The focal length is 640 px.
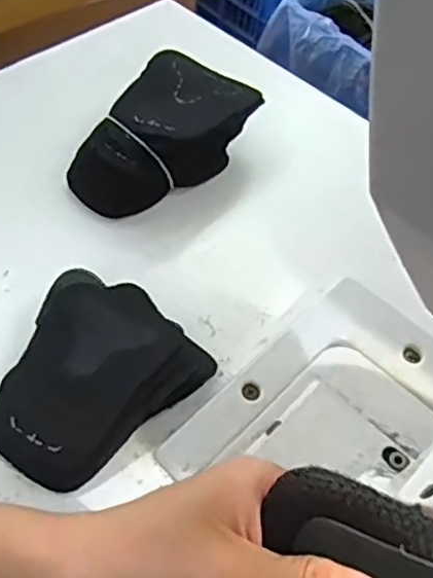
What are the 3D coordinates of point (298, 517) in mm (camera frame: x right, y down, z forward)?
(29, 82, 241)

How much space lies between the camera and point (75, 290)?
1.506 feet

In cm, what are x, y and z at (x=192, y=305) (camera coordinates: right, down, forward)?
(-1.9, 1.3, 49.4)

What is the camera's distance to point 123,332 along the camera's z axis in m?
0.44

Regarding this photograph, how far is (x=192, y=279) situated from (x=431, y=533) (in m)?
0.31

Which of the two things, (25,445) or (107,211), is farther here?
(107,211)

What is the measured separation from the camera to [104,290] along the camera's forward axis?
46.8 cm

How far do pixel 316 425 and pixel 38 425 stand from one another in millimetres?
178

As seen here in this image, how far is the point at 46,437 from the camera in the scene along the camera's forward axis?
40.5 centimetres

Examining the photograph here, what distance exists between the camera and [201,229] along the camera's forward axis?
54.3cm

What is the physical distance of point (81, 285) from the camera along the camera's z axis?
0.46m

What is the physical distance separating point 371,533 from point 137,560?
0.08 metres

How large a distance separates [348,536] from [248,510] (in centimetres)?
3.6

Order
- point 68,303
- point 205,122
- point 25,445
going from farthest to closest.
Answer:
1. point 205,122
2. point 68,303
3. point 25,445

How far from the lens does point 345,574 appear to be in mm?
237

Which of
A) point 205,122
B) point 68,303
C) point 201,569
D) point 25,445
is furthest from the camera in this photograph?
point 205,122

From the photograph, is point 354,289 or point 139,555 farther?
point 354,289

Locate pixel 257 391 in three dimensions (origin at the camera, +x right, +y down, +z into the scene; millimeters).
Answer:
(27, 69, 449)

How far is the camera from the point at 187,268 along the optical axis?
0.52 m

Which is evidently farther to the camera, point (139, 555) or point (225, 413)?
point (225, 413)

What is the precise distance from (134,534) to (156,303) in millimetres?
264

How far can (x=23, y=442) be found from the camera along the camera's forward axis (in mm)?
402

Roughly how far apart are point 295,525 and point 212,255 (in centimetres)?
31.1
